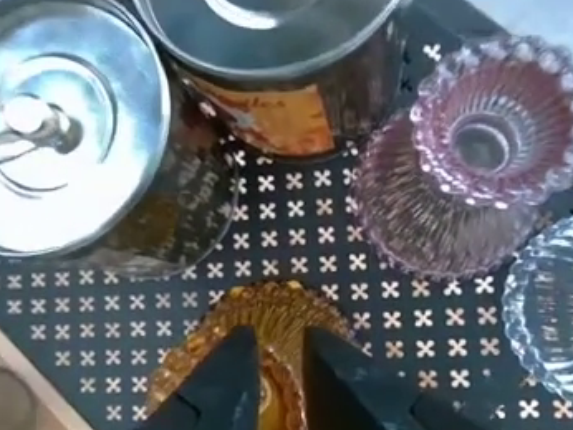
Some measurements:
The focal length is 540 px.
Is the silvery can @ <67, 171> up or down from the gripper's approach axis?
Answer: The gripper should go up.
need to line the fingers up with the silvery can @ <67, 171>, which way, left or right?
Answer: Left, judging by the image.
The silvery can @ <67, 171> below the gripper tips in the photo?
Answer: No.
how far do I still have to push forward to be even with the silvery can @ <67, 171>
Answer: The silvery can @ <67, 171>: 3.3 centimeters.
